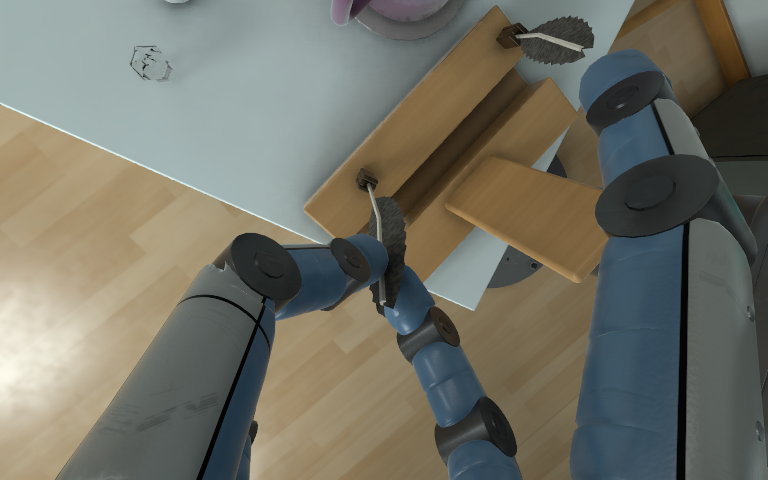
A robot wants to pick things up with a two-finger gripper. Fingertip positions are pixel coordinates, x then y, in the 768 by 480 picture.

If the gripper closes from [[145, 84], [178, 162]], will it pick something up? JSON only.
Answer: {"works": false, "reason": "finger_hits_object"}

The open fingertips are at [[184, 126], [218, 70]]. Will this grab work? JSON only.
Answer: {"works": false, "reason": "misses"}

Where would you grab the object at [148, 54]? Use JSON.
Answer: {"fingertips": [[141, 98], [178, 41]]}

